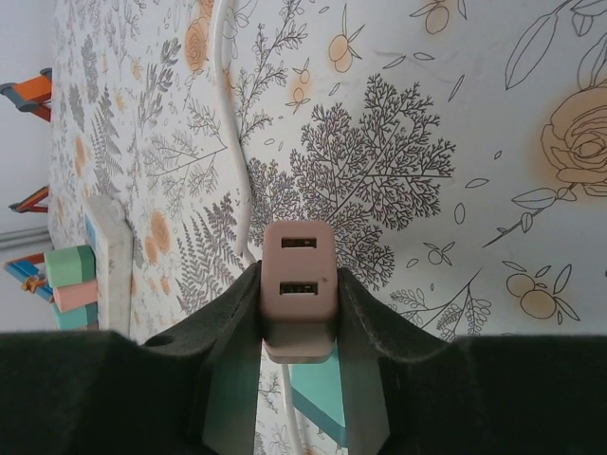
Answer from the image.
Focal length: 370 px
Q1. Can you measure pixel 519,125 to pixel 26,186, in centimetres? Digits only.
A1. 89.8

Q2. How far from pixel 146,323 is pixel 323,92, in centimetres? Digits only.
A2. 38.5

Q3. Quick one: depth of pixel 27,102, in centimetres? Digits only.
A3. 57.9

Q4. what depth is pixel 136,329 at
Measure in centimetres. Digits only.
A4. 48.1

Q5. Under 98 centimeters from the camera, pixel 26,186? Write 1 for yes and 0 for no.
A5. 1

Q6. How much distance separates the camera from pixel 323,92, in centimetres? Digits only.
A6. 16.5

Q7. Camera distance of pixel 146,323, in centimetres? Digits only.
A7. 44.3

Q8. Camera distance of pixel 519,125, in centimetres? Digits only.
A8. 11.1

